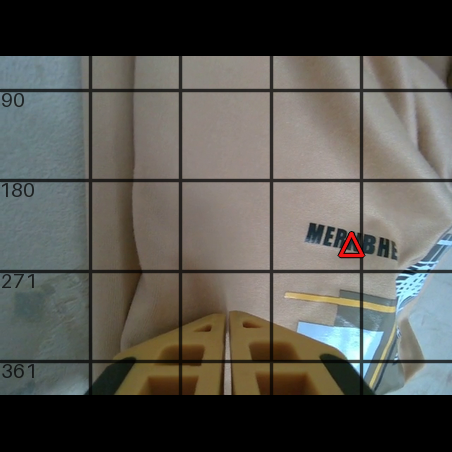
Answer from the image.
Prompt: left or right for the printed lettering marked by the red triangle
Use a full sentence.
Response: The printed lettering marked by the red triangle lies to the gripper's right.

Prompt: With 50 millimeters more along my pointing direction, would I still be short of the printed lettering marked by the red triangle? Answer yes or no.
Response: No.

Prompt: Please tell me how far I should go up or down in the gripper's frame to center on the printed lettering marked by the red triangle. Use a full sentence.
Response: On the wrist cam picture, the printed lettering marked by the red triangle is away from where the fingers aim, vertically, by 10 millimeters up.

